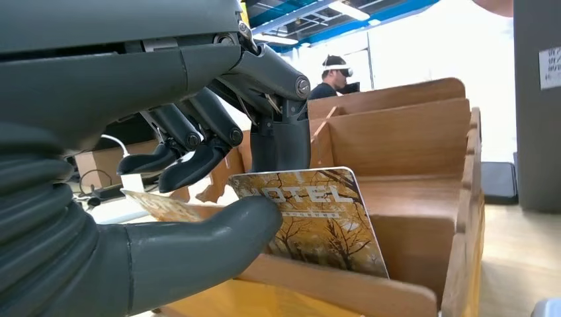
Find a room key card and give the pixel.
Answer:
(323, 220)

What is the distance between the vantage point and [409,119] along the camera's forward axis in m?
0.177

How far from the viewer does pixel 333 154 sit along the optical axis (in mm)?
213

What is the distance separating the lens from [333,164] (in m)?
0.215
